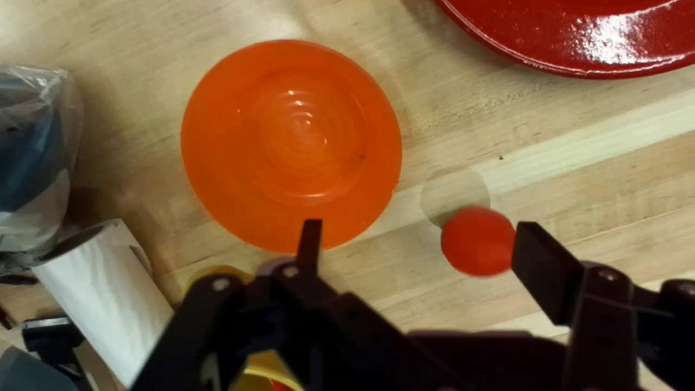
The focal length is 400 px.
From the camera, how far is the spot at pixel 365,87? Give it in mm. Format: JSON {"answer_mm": 241}
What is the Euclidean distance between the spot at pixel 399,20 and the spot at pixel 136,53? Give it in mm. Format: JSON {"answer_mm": 161}
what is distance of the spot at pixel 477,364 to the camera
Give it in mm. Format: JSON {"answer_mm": 85}
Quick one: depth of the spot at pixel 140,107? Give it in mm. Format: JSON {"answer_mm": 258}
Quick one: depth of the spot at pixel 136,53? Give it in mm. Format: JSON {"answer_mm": 244}
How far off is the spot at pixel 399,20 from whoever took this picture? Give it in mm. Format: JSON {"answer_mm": 234}
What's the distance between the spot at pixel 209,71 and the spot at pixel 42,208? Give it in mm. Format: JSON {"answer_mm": 120}
